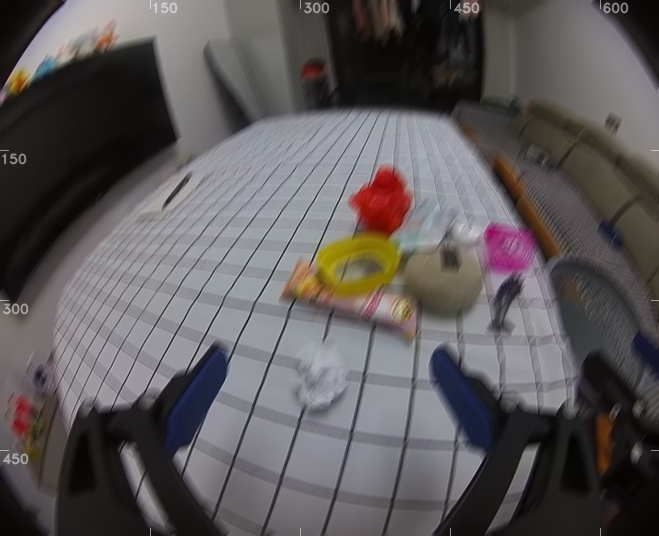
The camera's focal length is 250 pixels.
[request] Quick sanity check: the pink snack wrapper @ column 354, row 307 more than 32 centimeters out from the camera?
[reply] no
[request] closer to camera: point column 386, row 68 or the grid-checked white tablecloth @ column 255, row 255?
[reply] grid-checked white tablecloth @ column 255, row 255
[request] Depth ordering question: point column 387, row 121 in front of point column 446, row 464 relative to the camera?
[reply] no
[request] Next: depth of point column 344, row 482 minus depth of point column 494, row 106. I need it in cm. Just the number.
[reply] -176.0
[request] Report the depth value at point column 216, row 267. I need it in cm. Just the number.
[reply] 29.4
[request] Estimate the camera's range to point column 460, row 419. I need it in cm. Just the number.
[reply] 7.4
